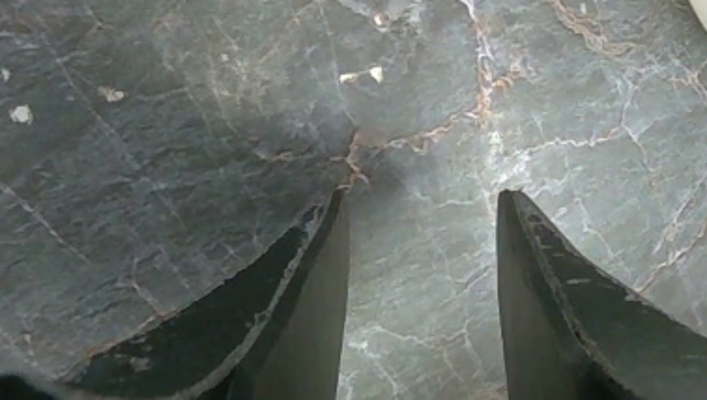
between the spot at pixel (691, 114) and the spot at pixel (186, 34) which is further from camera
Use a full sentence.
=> Comparing how far the spot at pixel (691, 114) and the spot at pixel (186, 34) are from the camera, the farther is the spot at pixel (691, 114).
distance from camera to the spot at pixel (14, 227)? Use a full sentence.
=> From where the picture was taken, the spot at pixel (14, 227) is about 13.1 centimetres away.
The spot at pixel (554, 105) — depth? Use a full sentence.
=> Along the camera's viewing axis, the spot at pixel (554, 105) is 17.2 centimetres out.
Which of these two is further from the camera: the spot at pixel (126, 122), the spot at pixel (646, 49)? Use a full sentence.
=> Of the spot at pixel (126, 122) and the spot at pixel (646, 49), the one with the larger depth is the spot at pixel (646, 49).
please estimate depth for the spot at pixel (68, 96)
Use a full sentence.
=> In this image, the depth of the spot at pixel (68, 96) is roughly 13.0 centimetres.
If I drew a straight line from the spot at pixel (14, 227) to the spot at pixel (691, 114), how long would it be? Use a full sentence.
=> Taking depth into account, the spot at pixel (14, 227) and the spot at pixel (691, 114) are 15.0 centimetres apart.
